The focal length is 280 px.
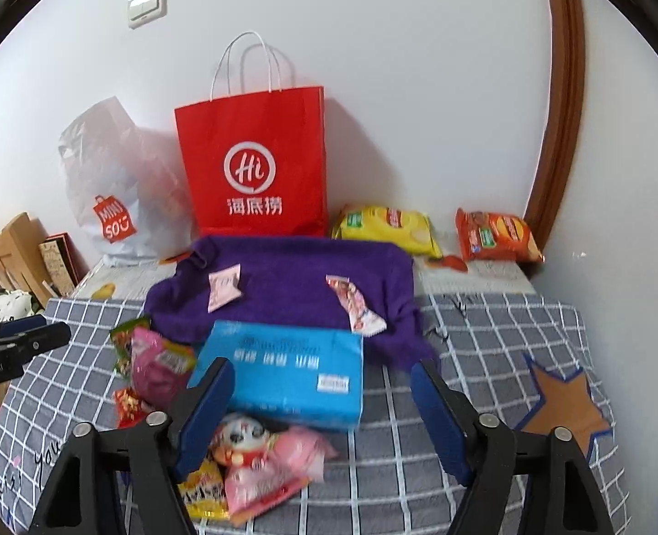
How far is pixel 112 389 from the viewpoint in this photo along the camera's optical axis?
245mm

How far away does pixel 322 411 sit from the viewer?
7.96 inches

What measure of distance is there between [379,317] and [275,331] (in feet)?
0.40

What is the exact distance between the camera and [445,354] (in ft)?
0.98

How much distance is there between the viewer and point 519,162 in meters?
0.46

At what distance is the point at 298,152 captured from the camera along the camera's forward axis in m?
0.38

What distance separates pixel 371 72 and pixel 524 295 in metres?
0.44

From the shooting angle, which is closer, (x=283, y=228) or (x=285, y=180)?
(x=285, y=180)

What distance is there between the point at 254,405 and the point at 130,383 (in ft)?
0.62

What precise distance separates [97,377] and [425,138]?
0.64 metres

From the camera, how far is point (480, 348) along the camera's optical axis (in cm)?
30.6

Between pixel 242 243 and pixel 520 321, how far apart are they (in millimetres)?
462

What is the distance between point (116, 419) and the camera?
214 millimetres

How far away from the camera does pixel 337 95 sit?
0.42m

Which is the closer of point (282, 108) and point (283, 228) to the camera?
point (282, 108)

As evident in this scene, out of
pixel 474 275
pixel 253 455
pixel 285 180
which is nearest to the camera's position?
pixel 253 455

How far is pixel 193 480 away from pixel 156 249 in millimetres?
416

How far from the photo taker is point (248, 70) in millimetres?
384

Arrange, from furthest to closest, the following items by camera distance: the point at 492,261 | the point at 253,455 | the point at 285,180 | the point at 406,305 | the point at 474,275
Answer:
the point at 492,261 → the point at 474,275 → the point at 285,180 → the point at 406,305 → the point at 253,455

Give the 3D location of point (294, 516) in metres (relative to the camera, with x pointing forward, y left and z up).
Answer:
(0.160, 0.027, -0.200)

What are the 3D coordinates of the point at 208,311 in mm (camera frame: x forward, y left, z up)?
(352, 162, -57)

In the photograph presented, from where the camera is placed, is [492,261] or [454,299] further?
[492,261]

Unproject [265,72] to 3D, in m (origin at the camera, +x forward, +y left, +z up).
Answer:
(0.390, 0.106, 0.335)
